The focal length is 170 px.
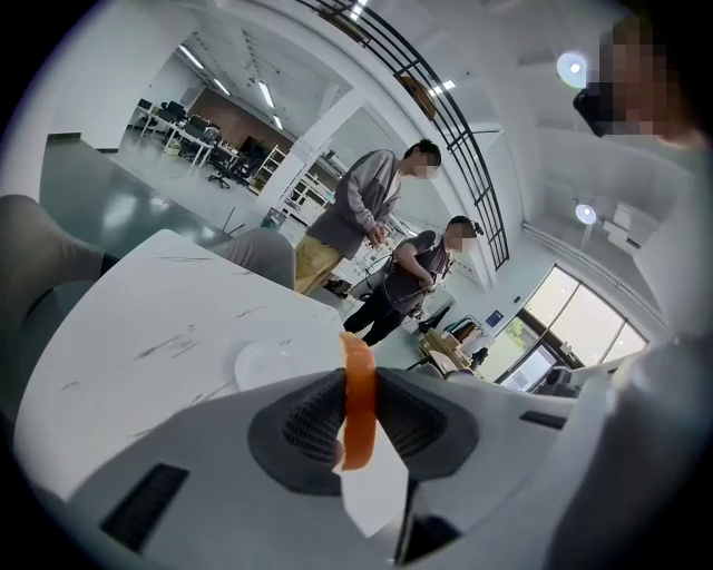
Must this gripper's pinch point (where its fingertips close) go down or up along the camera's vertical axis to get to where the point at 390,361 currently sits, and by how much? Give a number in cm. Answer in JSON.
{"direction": "down", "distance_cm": 113.3}

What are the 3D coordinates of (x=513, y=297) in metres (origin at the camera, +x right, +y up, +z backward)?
(4.073, -0.331, -3.466)

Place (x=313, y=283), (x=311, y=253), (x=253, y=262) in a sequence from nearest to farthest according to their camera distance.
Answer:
(x=253, y=262), (x=311, y=253), (x=313, y=283)

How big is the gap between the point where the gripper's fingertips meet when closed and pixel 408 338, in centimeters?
419.3

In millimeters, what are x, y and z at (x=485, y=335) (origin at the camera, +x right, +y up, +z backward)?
(3145, -1246, -3464)

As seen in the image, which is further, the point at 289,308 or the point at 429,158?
the point at 429,158

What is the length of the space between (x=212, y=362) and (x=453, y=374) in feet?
1.169

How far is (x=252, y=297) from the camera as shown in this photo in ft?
1.384

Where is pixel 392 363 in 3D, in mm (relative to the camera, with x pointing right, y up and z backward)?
(548, -1214, -2431)

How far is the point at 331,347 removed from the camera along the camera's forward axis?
1.656 ft

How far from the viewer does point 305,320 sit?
52.4 centimetres

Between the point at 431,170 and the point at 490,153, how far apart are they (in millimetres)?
3137

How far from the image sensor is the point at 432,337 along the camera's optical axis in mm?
3371

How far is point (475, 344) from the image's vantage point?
351.1 centimetres

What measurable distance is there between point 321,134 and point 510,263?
539.5 centimetres

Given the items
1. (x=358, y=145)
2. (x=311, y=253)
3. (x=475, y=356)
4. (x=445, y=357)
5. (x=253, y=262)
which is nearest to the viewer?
(x=253, y=262)

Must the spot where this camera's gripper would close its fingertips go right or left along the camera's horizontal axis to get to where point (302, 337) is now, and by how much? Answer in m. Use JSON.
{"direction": "left", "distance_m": 0.162}

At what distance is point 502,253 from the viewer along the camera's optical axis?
372.0cm

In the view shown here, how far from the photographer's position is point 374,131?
205.3cm

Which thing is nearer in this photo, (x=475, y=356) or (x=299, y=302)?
(x=299, y=302)

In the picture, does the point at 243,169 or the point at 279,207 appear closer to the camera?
the point at 279,207

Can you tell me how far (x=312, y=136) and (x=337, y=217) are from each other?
4.681 ft

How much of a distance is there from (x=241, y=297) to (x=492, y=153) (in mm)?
4316

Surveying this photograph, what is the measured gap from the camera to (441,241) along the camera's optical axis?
1140mm

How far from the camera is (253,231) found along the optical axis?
70.7 centimetres

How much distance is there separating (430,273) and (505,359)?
4259 millimetres

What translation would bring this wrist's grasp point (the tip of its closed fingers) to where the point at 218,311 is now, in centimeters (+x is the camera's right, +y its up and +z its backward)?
(-31.5, -0.5, -20.0)
